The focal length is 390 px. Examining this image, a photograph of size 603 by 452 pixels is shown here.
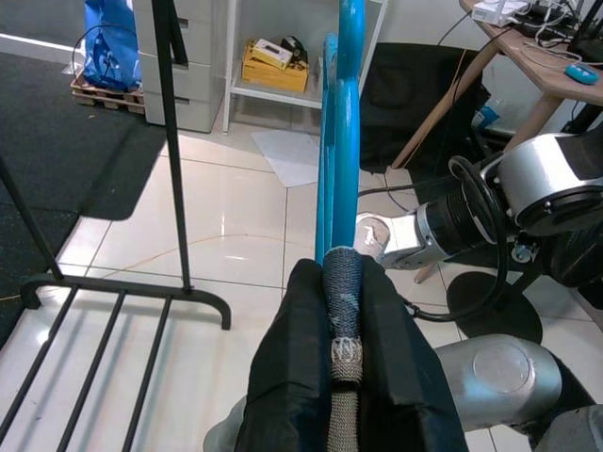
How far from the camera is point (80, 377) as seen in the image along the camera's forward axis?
0.83 metres

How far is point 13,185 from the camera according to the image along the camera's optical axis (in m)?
0.74

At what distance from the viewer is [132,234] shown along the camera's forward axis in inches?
43.75

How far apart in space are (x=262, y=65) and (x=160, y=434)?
1.22m

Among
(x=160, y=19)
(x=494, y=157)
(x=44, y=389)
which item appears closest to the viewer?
(x=494, y=157)

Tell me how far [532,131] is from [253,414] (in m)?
1.06

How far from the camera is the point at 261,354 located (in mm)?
71

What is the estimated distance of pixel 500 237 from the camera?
0.31 meters

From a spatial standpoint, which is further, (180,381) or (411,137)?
(411,137)

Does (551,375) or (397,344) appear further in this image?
(551,375)

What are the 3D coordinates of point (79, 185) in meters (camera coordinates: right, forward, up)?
(-0.687, 1.180, 0.121)

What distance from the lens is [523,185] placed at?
289 millimetres

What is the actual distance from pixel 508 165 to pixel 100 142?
138.6 centimetres

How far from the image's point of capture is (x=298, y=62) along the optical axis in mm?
1477

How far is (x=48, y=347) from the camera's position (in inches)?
31.09

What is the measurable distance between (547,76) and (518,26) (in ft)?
0.89

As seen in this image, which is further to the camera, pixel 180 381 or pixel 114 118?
pixel 114 118

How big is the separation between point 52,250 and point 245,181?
0.65 meters

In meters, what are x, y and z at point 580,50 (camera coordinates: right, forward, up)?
(0.731, 0.994, 0.455)

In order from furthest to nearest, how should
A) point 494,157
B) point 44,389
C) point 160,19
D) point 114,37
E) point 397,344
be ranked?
point 114,37, point 44,389, point 160,19, point 494,157, point 397,344

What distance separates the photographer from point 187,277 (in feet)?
2.98

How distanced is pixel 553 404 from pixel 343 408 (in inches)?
14.08

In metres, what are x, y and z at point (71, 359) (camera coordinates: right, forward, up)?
(-0.516, 0.854, -0.303)
